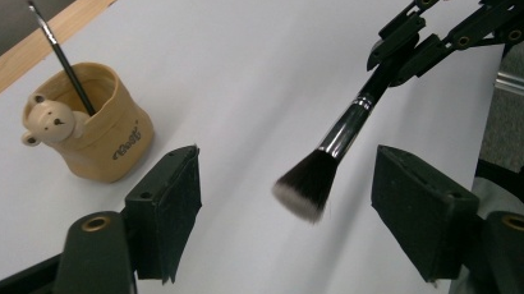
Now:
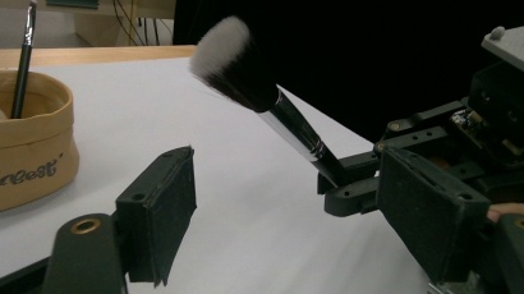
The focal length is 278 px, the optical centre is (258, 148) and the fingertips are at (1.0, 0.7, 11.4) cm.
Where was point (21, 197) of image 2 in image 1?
[131, 161]
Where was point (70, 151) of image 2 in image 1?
[140, 115]
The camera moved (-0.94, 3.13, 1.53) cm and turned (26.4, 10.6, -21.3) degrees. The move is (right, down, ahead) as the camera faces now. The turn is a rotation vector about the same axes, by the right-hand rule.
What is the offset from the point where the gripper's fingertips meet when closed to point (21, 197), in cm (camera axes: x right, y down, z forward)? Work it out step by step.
Match in image 1: (131, 161)
Lens distortion: small
Corrected for the turn = (131, 161) rotated by (-26.4, -10.6, 21.3) degrees = (24, 236)
Parallax in y = 236 - 197 = 39 px
Pixels from centre = 236 - 148 = 88 px
Depth = (focal length · move down - pixels from centre · move ahead) / parallax = (278 · 3.13 - 88 · 1.53) / 39 = (870.14 - 134.64) / 39 = 735.5 / 39 = 18.9 cm
Right of the camera ≈ -16.3 cm
Down from the camera ≈ 3.4 cm
From the fingertips = (right, down, depth) - fingertips = (-16.3, 3.4, 18.9) - (1.0, 0.7, 11.4) = (-17.3, 2.7, 7.5) cm
If I closed now, would that point be between the fingertips? no
